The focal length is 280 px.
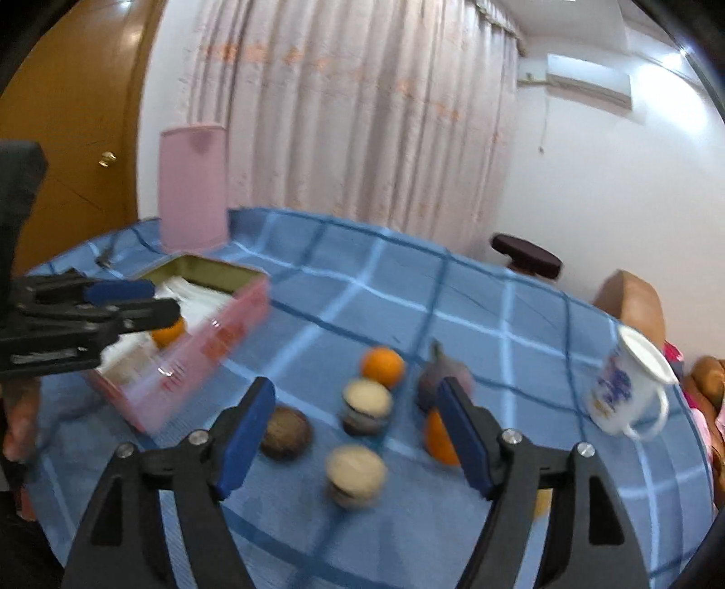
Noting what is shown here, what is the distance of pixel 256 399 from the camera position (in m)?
0.10

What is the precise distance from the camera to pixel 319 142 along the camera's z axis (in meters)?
1.11

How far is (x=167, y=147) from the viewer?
1.035 feet

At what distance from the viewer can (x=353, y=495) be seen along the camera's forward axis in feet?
0.40

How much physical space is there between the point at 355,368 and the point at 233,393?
10.9 centimetres

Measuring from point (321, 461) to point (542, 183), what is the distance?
2.64m

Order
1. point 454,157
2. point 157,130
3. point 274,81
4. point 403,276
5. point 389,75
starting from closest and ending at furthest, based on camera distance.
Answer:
point 403,276, point 157,130, point 274,81, point 389,75, point 454,157

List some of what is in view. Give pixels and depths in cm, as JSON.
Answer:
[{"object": "loose fruits", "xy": [365, 403], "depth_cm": 17.8}]

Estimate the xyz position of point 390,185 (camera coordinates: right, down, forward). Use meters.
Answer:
(0.193, -0.662, 1.354)

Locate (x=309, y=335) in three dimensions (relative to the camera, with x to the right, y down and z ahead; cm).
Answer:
(-4.4, 2.5, 27.6)

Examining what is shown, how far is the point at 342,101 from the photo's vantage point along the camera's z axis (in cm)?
101.9

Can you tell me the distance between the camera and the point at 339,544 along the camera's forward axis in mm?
115

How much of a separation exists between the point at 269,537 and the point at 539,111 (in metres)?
2.90

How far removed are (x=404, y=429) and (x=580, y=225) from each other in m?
2.51

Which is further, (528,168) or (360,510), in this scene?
(528,168)

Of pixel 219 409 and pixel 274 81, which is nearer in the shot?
pixel 219 409

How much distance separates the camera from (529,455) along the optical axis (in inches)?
2.39

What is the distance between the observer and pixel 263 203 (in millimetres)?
1086
